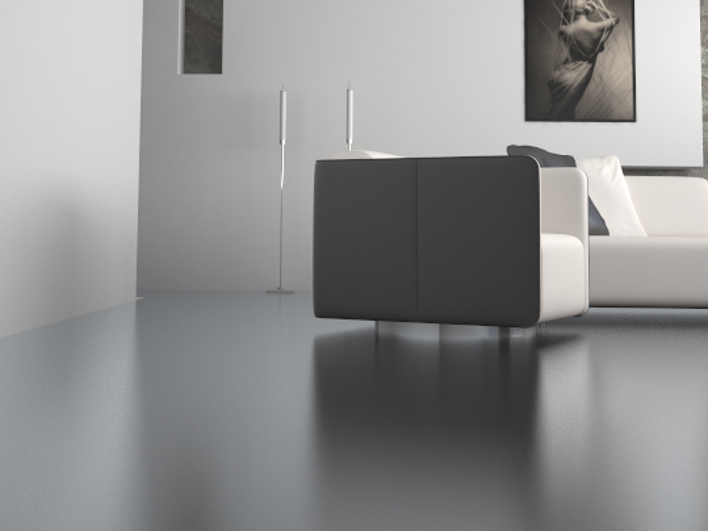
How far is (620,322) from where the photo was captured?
5.27m

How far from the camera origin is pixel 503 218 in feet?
13.8

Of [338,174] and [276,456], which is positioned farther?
[338,174]

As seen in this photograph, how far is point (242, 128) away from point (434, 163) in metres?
3.78

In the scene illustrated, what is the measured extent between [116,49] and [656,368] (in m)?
3.45

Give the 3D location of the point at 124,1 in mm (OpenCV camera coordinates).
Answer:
(-1208, -1381, 5921)

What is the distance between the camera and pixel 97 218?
545 centimetres

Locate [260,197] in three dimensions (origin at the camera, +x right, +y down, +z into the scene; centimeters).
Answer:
(-64, -46, 789)

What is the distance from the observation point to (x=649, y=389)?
2872 mm

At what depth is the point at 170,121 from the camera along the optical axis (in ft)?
25.9

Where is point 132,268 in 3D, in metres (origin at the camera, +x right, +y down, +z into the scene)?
(-1.22, 0.02, 6.36)

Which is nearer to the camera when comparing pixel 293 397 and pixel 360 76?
pixel 293 397

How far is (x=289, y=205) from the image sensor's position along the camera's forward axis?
25.9 feet

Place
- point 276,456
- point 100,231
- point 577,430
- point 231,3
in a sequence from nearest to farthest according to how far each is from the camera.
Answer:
point 276,456 → point 577,430 → point 100,231 → point 231,3

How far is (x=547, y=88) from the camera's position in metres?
7.89

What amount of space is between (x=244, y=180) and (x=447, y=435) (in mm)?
5890

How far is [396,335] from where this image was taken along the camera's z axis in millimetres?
4338

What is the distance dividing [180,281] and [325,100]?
159 cm

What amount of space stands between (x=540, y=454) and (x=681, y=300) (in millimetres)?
3700

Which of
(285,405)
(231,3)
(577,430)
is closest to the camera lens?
(577,430)

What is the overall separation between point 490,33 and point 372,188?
3.81 meters

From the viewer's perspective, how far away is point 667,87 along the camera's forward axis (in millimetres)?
7896

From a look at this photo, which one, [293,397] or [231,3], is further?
[231,3]
